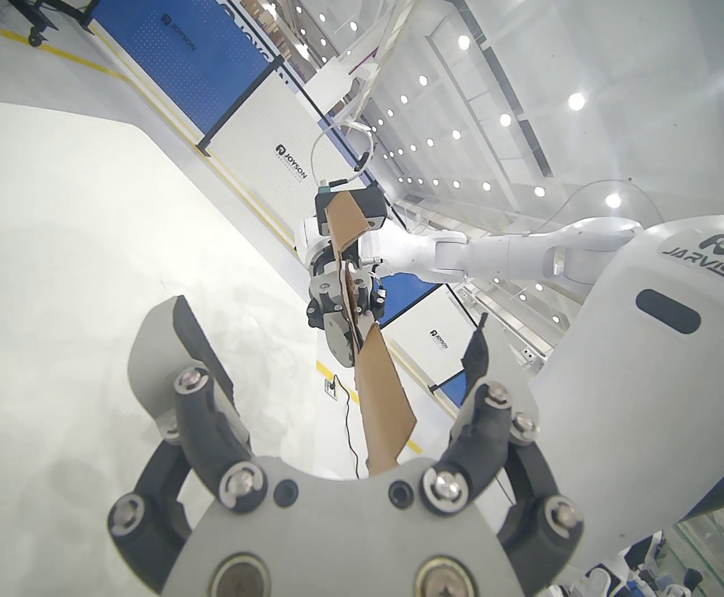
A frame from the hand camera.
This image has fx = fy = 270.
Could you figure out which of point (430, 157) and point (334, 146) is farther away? point (430, 157)
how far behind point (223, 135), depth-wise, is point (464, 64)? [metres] 1.88 meters
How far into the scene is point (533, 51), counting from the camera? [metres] 3.41 meters
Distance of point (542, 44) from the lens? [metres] 3.24 meters
